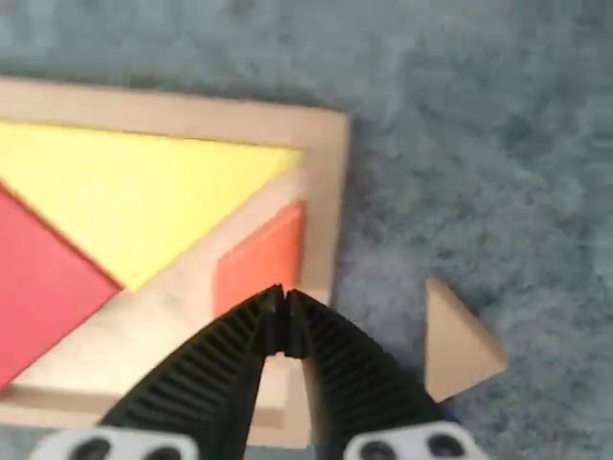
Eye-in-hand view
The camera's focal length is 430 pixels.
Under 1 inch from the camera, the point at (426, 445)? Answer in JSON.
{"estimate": false}
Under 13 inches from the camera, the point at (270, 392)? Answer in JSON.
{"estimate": true}
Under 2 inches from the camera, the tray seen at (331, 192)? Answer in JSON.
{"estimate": false}
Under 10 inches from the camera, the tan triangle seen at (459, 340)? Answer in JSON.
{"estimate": true}
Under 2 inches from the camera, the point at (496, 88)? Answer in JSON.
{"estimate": false}
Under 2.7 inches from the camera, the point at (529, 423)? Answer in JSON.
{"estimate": false}
